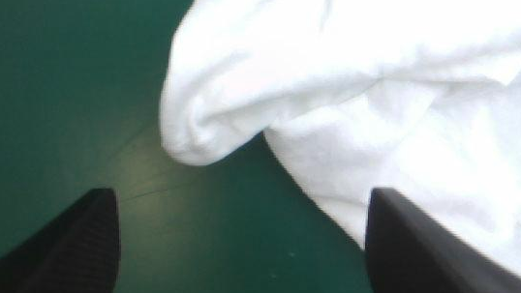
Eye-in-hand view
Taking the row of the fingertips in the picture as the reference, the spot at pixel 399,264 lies below it.
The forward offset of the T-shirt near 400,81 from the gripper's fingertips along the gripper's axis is 0.071 metres.
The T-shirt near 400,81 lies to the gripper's right.
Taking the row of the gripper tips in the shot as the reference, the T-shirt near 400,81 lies above it.
